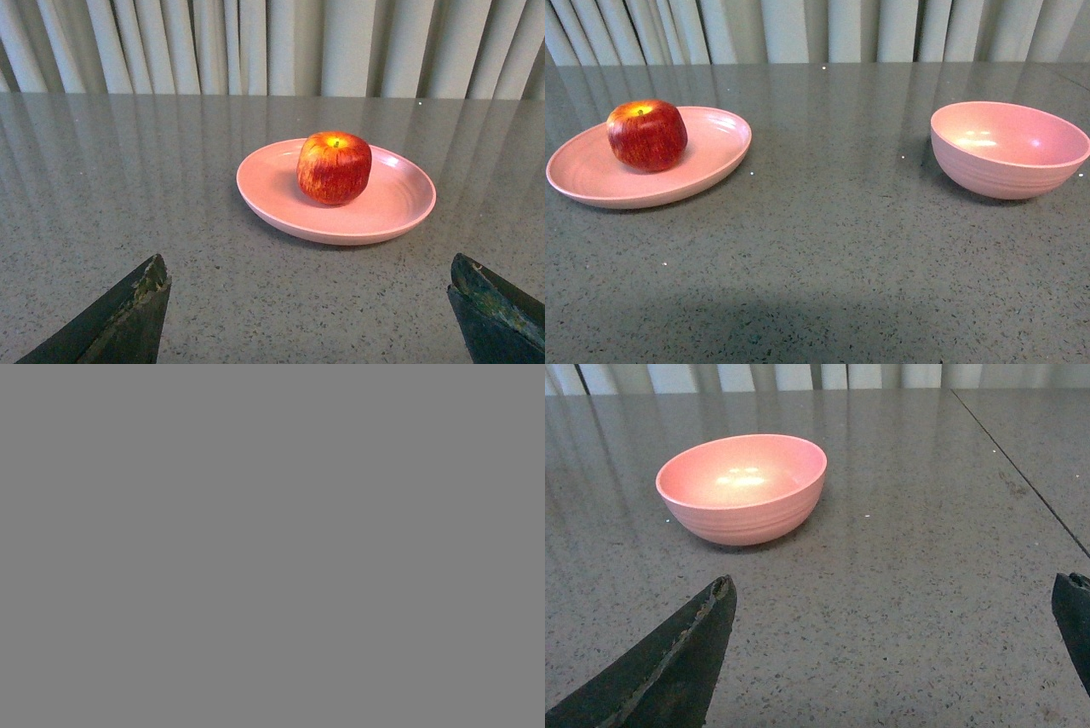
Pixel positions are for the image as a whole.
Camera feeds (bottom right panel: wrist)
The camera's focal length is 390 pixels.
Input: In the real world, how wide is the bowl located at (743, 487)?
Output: 116 millimeters.
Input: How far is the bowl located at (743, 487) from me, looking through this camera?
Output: 386 millimeters.
